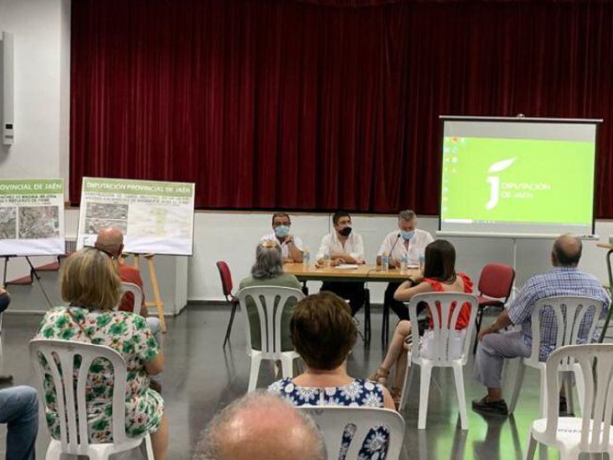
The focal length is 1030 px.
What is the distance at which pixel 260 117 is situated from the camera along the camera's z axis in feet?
36.4

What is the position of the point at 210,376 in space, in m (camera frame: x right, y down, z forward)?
(-0.66, 1.01, 7.13)

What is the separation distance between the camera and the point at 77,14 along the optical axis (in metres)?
10.9

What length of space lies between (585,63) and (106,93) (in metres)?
5.09

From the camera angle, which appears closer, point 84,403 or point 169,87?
point 84,403

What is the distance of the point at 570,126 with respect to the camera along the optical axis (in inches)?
390

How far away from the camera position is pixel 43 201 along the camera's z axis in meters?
9.06

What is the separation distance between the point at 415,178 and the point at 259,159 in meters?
1.70

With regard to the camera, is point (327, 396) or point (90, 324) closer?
point (327, 396)

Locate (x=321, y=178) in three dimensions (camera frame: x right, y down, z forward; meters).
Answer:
(0.16, -0.55, 11.20)

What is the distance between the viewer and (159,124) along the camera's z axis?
11.0 m

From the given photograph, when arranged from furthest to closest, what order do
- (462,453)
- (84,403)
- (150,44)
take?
(150,44) → (462,453) → (84,403)

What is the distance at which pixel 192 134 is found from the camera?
1104cm

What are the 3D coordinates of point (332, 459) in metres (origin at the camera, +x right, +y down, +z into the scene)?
(0.08, 0.71, 3.20)

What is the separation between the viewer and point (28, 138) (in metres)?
10.5

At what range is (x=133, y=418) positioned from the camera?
155 inches

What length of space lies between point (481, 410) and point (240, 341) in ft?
9.49

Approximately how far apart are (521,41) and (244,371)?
214 inches

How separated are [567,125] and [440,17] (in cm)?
198

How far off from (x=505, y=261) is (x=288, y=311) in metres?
5.06

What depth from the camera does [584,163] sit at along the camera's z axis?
390 inches

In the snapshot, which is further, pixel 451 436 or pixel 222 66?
pixel 222 66

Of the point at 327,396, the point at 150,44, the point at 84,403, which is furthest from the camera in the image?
the point at 150,44
